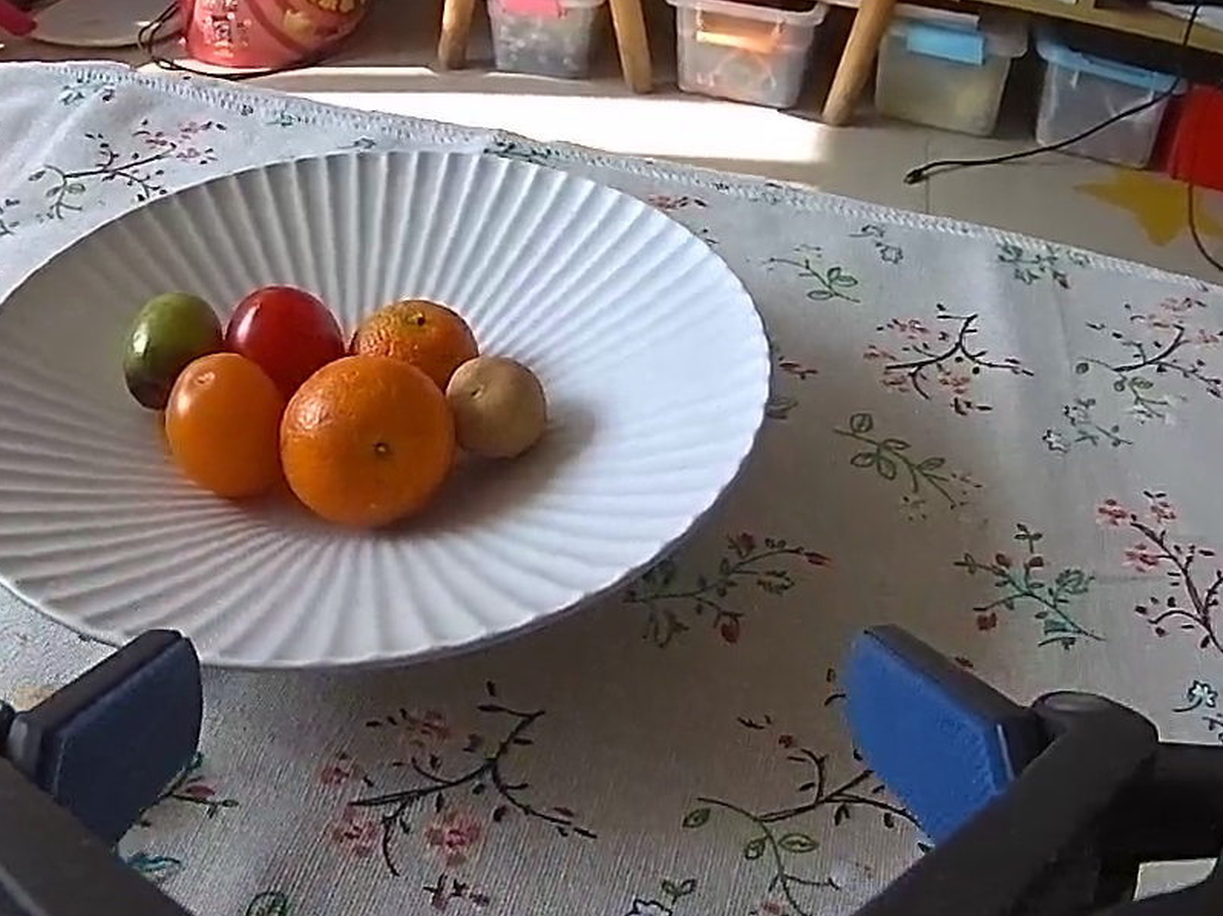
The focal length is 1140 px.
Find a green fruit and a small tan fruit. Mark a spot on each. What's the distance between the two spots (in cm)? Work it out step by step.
Green fruit: at (178, 328), depth ≈ 28.9 cm
Small tan fruit: at (501, 411), depth ≈ 27.4 cm
Offset across the image ≈ 8.7 cm
Depth offset = 28.9 − 27.4 = 1.5 cm
Straight-line distance = √(offset across the image² + depth offset²) = √(8.7² + 1.5²) = 8.8 cm
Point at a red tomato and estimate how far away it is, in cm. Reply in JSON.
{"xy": [281, 328], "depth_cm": 29.1}
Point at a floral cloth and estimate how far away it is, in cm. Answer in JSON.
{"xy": [1208, 509], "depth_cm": 29.2}
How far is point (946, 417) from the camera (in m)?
0.325
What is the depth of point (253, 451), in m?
0.270
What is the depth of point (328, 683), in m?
0.245
